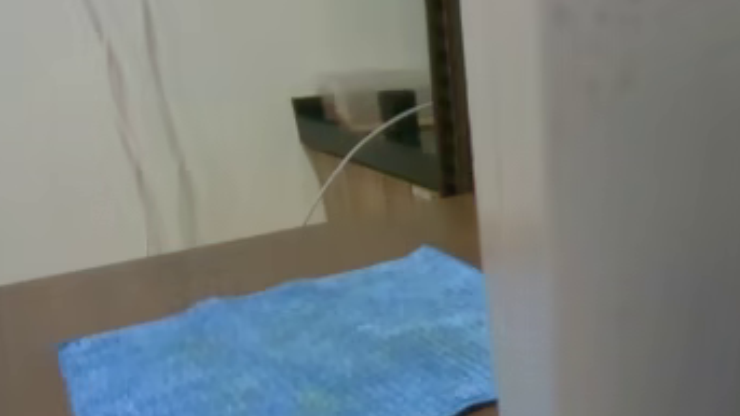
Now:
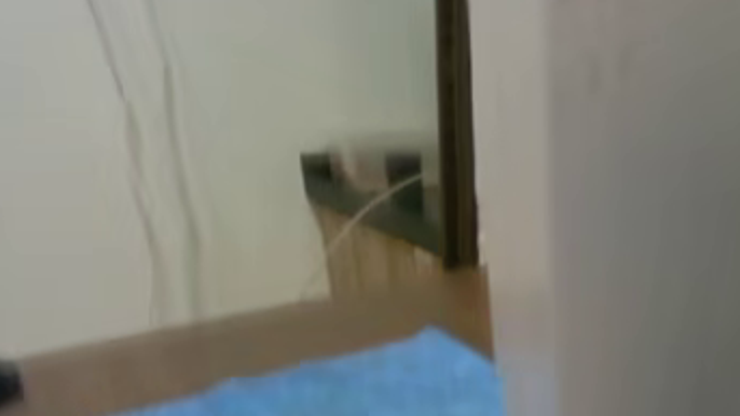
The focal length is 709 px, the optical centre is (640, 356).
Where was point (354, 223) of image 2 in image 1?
[349, 158]
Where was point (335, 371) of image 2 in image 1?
[322, 289]
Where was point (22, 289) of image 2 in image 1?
[14, 242]
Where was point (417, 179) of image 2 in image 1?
[412, 115]
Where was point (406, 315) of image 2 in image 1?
[399, 237]
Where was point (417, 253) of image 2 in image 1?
[415, 189]
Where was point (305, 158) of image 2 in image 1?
[296, 102]
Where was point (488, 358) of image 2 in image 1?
[485, 273]
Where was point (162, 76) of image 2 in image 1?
[143, 15]
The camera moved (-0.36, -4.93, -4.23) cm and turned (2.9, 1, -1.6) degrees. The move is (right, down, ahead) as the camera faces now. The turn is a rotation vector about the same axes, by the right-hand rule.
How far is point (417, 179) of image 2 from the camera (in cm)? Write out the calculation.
Match in image 1: (412, 115)
Lens distortion: small
Without the rotation = (412, 115) rotated by (-2.9, -1, 1.6) degrees = (408, 147)
Disparity in y = 147 − 179 = -32 px
Pixels from centre = 147 − 356 = -209 px
Depth = (focal length × move down − pixels from centre × move ahead) / disparity = (709 × (-4.93) − (-209) × (-4.23)) / (-32) = (-3495.37 − 884.07) / (-32) = -4379.44 / (-32) = 136.9 cm
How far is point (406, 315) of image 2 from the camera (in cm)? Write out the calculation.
Match in image 1: (399, 237)
Lens distortion: small
Without the rotation = (399, 237) rotated by (-2.9, -1, 1.6) degrees = (390, 266)
Disparity in y = 266 − 315 = -49 px
Pixels from centre = 266 − 356 = -90 px
Depth = (focal length × move down − pixels from centre × move ahead) / disparity = (709 × (-4.93) − (-90) × (-4.23)) / (-49) = (-3495.37 − 380.7) / (-49) = -3876.07 / (-49) = 79.1 cm
